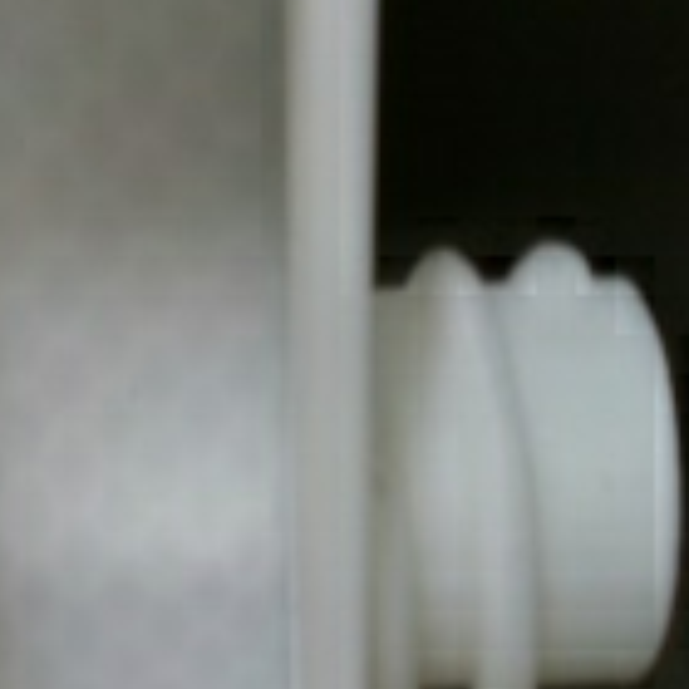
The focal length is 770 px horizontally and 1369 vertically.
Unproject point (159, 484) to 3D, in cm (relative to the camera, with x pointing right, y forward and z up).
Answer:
(-2.3, 9.7, -1.0)

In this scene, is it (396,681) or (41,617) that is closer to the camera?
(396,681)

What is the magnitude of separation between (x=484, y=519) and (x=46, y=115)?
57 mm

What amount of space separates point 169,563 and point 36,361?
0.022m

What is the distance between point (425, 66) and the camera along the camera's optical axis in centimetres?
9.3

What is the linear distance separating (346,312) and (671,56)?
0.207 feet

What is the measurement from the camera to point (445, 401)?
0.201ft

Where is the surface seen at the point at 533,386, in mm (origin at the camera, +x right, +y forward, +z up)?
(15, 63, -2)

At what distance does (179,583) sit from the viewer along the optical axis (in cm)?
10.0

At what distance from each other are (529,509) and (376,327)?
15 mm

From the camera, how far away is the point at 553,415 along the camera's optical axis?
0.063m

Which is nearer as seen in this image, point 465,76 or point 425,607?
point 425,607

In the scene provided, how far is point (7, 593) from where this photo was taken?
9.7 centimetres

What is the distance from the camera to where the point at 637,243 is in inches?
3.94

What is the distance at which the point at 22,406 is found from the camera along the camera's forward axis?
0.093 m

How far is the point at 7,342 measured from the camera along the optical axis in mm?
91

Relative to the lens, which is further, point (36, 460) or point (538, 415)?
point (36, 460)

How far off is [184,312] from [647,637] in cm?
5.5

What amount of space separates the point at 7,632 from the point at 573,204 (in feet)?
0.256

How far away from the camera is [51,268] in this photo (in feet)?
0.296

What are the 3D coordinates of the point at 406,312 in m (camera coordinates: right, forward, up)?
(0.005, 0.065, 0.001)
